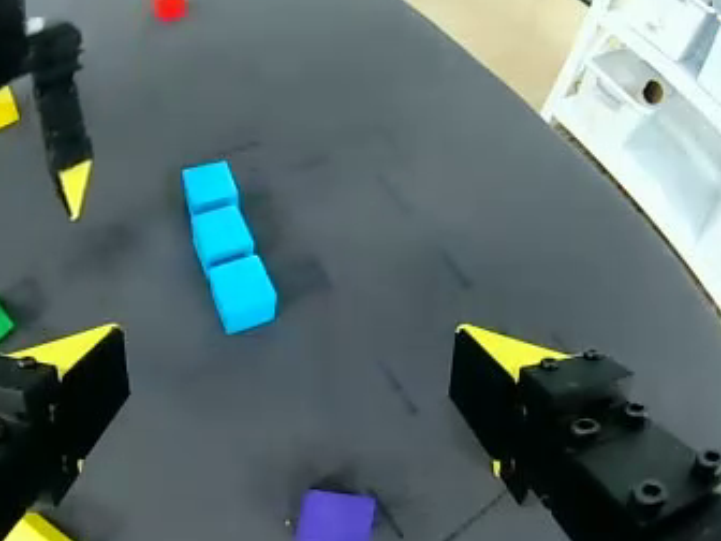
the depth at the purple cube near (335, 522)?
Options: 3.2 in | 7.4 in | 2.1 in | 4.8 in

7.4 in

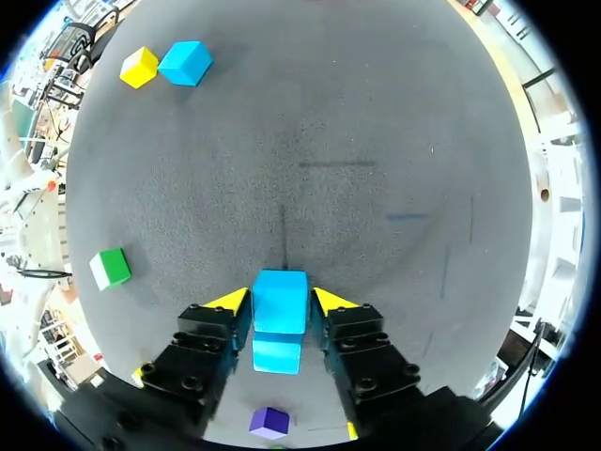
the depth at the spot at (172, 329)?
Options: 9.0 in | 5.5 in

5.5 in

